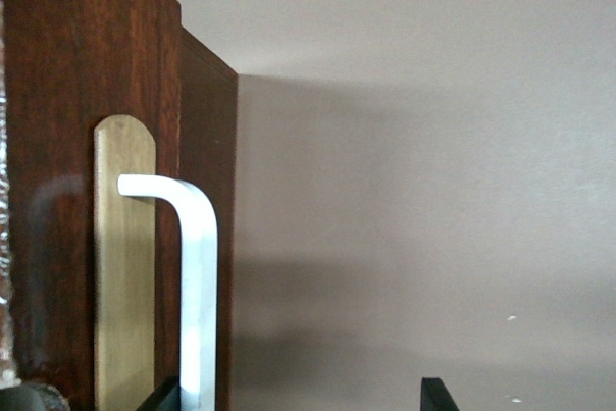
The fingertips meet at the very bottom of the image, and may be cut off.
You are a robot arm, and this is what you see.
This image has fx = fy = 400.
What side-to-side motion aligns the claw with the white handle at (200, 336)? left by 3.4cm
